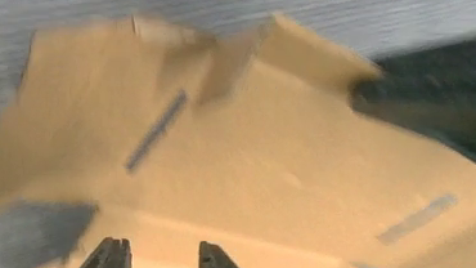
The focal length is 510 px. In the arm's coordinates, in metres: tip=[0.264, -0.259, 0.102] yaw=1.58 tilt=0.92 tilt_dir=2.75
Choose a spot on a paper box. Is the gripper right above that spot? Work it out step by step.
Paper box: at (200, 137)
Where the gripper would land: (77, 223)
Gap right in the picture ~ 0.029 m
Gap up in the picture ~ 0.036 m
Picture right, in the arm's axes = (cos(yaw), sin(yaw)) = (cos(1.58), sin(1.58)) = (-0.009, 1.000)
Picture up, in the arm's axes = (-sin(yaw), cos(yaw)) = (-1.000, -0.009)
Move = gap right * picture right + gap up * picture up = 0.029 * (-0.009, 1.000) + 0.036 * (-1.000, -0.009) = (-0.036, 0.029) m
New position = tip + move = (0.264, -0.259) + (-0.036, 0.029) = (0.228, -0.230) m
Distance to move = sqrt((-0.036)**2 + 0.029**2) = 0.046 m
Lined up (within 0.02 m)? 0.046 >= 0.02, so no
